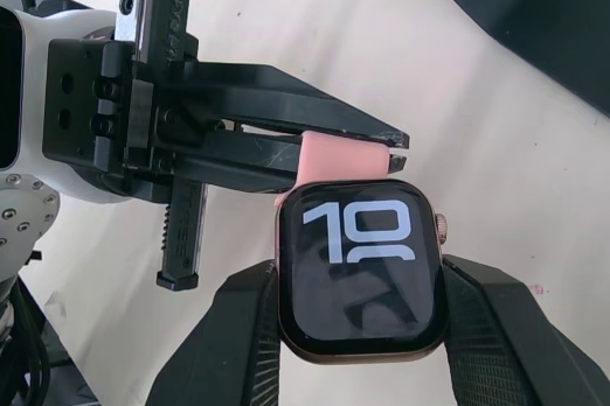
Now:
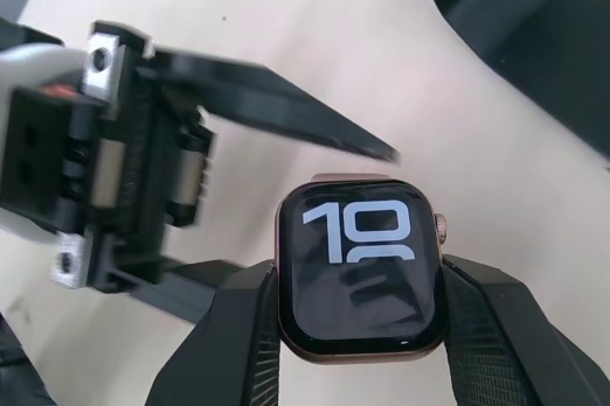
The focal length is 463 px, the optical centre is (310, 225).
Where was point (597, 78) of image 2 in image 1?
[602, 42]
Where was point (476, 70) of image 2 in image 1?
[481, 44]
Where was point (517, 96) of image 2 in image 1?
[522, 66]
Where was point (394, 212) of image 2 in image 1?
moved
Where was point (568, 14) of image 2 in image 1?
out of view
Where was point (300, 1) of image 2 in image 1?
out of view
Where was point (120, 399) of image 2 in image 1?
hidden
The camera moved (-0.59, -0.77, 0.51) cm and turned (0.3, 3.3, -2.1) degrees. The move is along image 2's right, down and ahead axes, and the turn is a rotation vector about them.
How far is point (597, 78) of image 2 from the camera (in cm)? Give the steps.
Same point in image 1: (602, 42)
Lens distortion: small
Without the rotation = (602, 42) rotated by (-0.3, -3.3, 2.1) degrees = (572, 61)
Shift in x = 572 - 597 = -25 px
Pixels from centre = 572 - 310 = 262 px
Depth = (focal length * move right - pixels from centre * move ahead) / shift = (463 * (-0.59) - 262 * 0.51) / (-25) = (-273.17 - 133.62) / (-25) = -406.79 / (-25) = 16.3 cm
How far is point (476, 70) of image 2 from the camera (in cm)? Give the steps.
Same point in image 1: (481, 44)
Lens distortion: small
Without the rotation = (481, 44) rotated by (-0.3, -3.3, 2.1) degrees = (457, 56)
Shift in x = 457 - 476 = -19 px
Pixels from centre = 457 - 310 = 147 px
Depth = (focal length * move right - pixels from centre * move ahead) / shift = (463 * (-0.59) - 147 * 0.51) / (-19) = (-273.17 - 74.97) / (-19) = -348.14 / (-19) = 18.3 cm
